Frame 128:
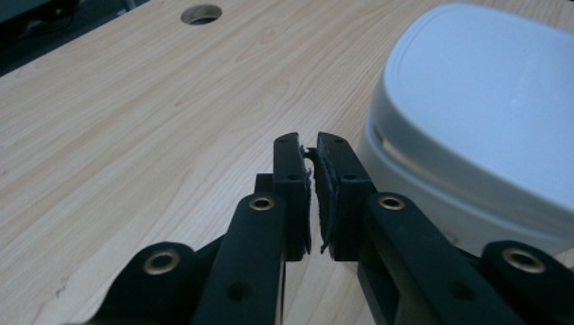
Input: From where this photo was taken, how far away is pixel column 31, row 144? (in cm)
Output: around 24.6 cm
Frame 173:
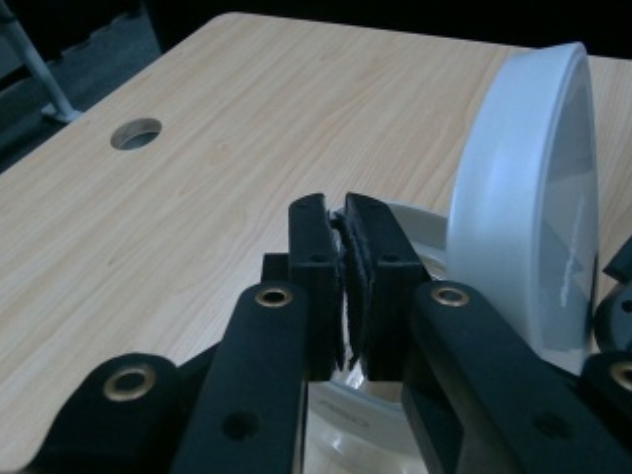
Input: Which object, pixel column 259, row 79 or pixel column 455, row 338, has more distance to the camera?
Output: pixel column 259, row 79
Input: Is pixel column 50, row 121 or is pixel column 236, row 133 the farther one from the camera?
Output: pixel column 50, row 121
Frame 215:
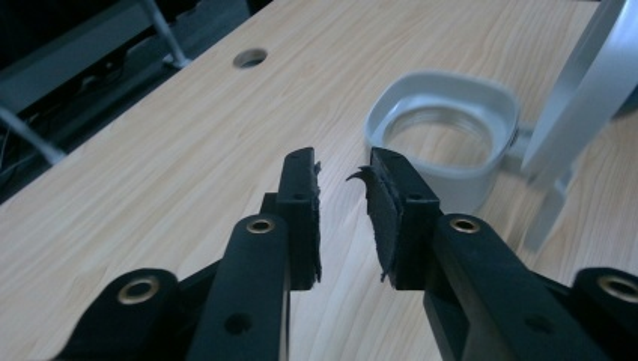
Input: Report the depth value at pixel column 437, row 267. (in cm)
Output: around 7.8 cm
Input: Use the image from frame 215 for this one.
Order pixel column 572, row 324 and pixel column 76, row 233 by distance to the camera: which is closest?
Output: pixel column 572, row 324
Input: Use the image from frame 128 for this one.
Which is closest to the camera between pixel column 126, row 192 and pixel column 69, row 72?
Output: pixel column 126, row 192
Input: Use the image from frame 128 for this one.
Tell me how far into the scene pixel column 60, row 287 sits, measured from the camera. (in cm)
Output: around 17.6 cm
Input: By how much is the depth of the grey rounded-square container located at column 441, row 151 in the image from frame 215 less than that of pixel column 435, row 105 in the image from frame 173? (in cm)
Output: 7.7 cm
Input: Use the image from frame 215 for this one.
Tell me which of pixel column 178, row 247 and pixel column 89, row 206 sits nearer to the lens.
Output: pixel column 178, row 247
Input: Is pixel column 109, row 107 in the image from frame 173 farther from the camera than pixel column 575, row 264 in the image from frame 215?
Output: yes
